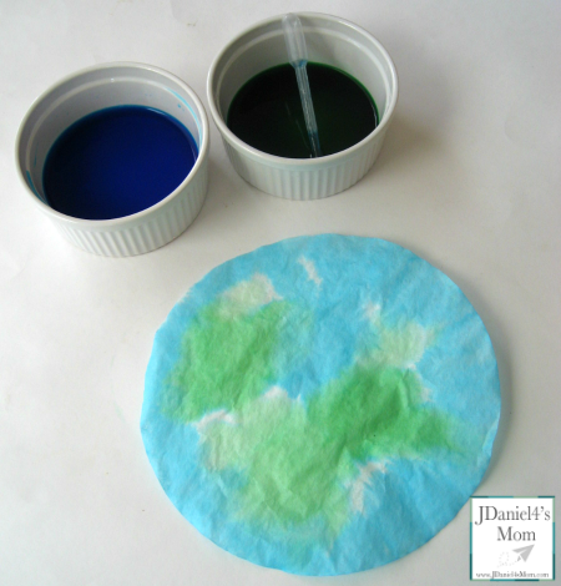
> Give your best guess for how wide the painted coffee filter earth is. In cm, please. No need to be exact.
19cm, roughly.
> Give your best guess for how wide the white ceramic ramekin at column 100, row 97 is. In cm, please. No need to be exact.
11cm, roughly.
